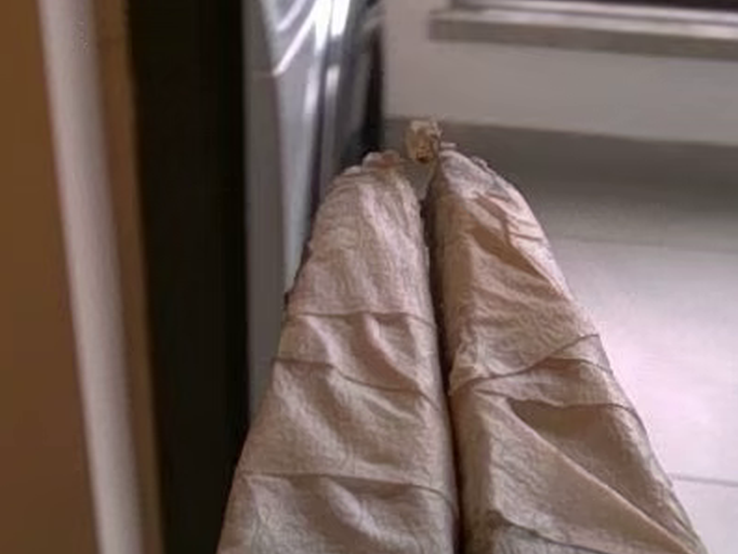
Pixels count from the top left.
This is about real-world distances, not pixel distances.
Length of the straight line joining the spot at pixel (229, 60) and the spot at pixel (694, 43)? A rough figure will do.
approximately 178 cm
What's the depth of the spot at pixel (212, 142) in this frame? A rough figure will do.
approximately 55 cm
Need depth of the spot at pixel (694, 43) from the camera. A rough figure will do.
approximately 218 cm
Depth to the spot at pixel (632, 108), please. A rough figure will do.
approximately 227 cm
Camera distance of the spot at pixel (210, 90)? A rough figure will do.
approximately 54 cm
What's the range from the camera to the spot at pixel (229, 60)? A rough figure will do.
approximately 54 cm
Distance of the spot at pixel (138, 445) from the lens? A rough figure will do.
approximately 66 cm
